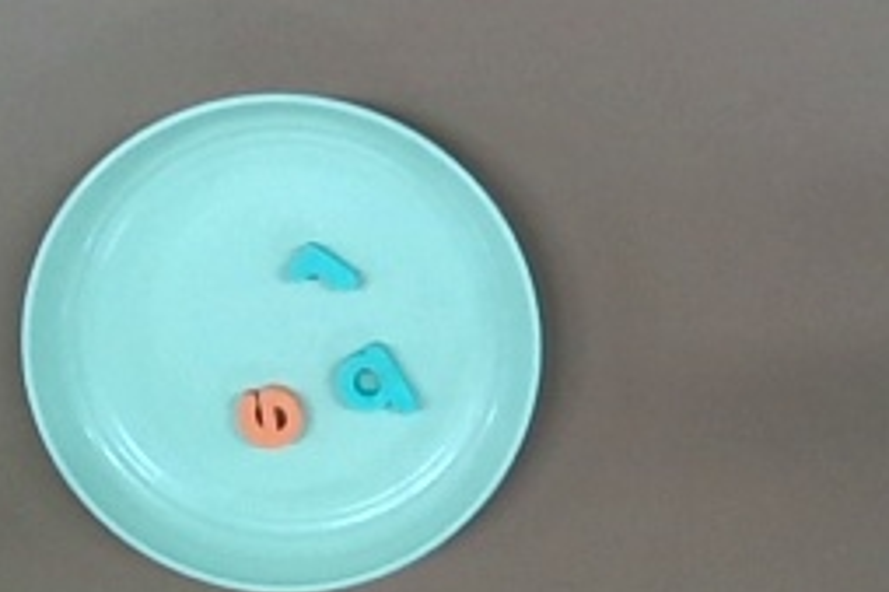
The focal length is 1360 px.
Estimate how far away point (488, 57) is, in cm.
53.3
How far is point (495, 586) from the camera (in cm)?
57.0
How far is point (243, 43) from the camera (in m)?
0.529
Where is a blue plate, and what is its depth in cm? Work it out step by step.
Pixel: (190, 288)
Edges: (22, 343), (540, 343)
Apparent size = 540 - 22 = 518 px
Real size ≈ 20.0 cm
Distance from the camera = focal length * real size / apparent size = 1360 * 20.0 / 518 = 52.5 cm
